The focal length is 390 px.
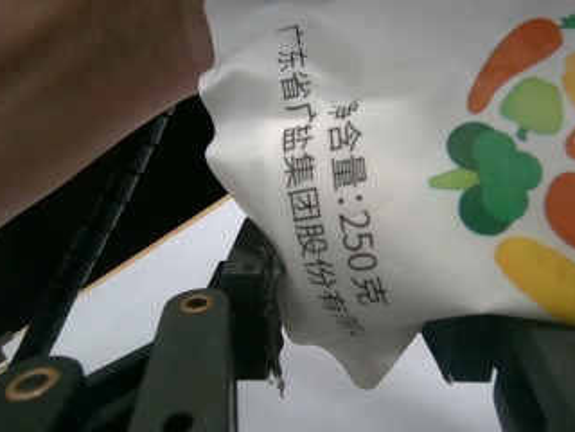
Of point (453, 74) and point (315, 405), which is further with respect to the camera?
point (315, 405)

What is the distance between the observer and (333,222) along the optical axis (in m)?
0.07

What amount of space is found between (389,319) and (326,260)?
0.62 inches

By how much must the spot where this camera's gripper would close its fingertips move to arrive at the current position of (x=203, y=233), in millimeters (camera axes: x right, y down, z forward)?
(-103, 11, 304)

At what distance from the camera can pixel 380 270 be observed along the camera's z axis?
6.5cm

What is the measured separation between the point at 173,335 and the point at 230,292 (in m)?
0.01

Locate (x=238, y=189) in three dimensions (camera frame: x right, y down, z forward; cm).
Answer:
(-0.9, -0.5, 7.5)

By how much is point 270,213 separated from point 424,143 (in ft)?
0.10

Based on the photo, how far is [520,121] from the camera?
0.192 feet

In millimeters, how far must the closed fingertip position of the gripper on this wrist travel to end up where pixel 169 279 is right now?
275

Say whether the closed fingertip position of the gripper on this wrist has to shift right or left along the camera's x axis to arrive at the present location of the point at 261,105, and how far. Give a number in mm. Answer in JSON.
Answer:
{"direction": "left", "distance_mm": 21}

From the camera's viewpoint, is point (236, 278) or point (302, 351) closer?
point (236, 278)

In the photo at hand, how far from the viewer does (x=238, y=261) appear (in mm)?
79

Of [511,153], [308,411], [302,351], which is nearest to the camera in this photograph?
[511,153]

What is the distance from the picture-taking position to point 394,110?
0.213 feet

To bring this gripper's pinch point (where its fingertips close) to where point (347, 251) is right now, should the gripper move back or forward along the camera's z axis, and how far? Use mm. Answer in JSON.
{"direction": "back", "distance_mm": 45}

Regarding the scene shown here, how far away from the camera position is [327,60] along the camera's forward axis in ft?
0.23

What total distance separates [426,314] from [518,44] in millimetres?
47

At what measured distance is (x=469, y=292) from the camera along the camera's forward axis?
2.39 inches

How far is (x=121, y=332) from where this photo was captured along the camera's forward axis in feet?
1.02

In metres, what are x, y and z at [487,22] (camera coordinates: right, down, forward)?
(0.033, -0.032, 0.062)

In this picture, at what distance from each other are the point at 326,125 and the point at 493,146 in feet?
0.09

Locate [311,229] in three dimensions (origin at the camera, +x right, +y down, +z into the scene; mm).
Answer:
(4, 2, 68)

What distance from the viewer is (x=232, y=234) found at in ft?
1.28

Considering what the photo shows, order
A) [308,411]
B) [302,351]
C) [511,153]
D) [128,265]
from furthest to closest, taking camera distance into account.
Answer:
[128,265], [302,351], [308,411], [511,153]

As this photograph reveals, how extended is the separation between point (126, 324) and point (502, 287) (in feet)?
1.02
